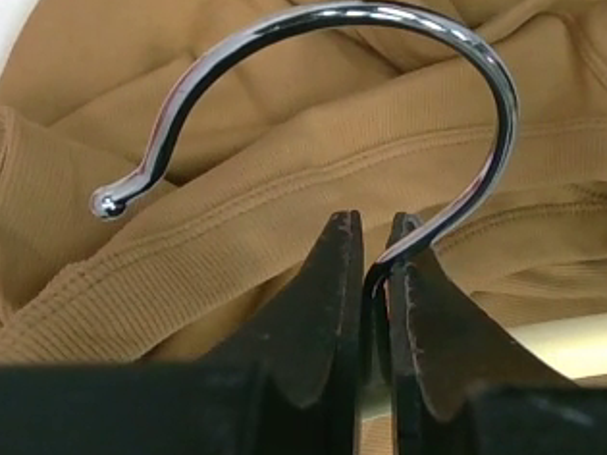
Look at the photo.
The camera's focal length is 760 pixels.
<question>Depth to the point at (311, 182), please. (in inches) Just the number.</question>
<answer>9.0</answer>
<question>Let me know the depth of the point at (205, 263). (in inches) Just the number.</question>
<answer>8.6</answer>
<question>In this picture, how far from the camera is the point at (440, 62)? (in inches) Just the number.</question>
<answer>9.5</answer>
